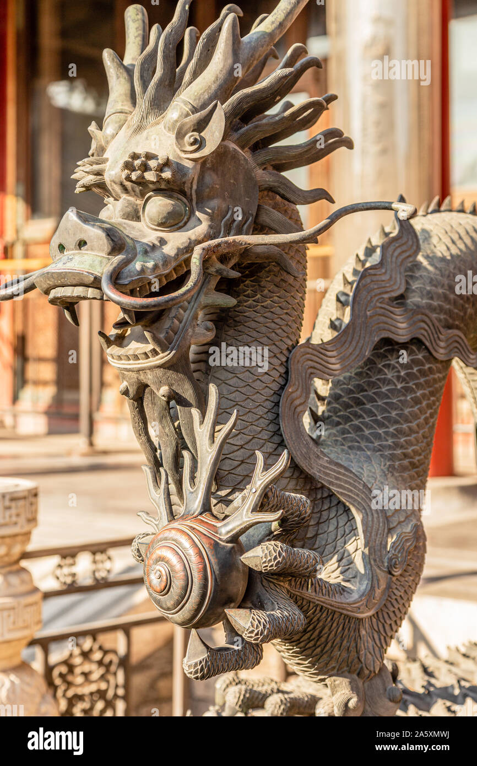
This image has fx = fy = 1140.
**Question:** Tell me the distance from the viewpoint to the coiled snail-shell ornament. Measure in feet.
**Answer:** 5.1 ft from the camera.

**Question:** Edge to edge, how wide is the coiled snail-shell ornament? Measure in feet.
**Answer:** The coiled snail-shell ornament: about 0.4 ft.

